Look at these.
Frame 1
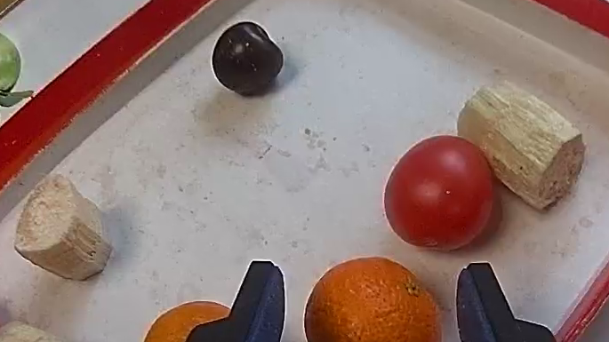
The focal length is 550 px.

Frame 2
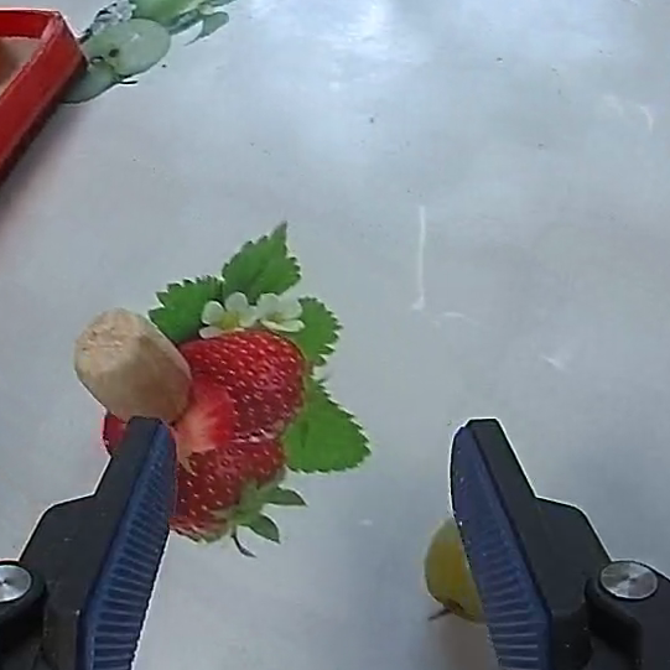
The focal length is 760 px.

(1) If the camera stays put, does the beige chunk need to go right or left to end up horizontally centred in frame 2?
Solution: Right.
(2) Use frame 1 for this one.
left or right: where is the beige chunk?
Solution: Right.
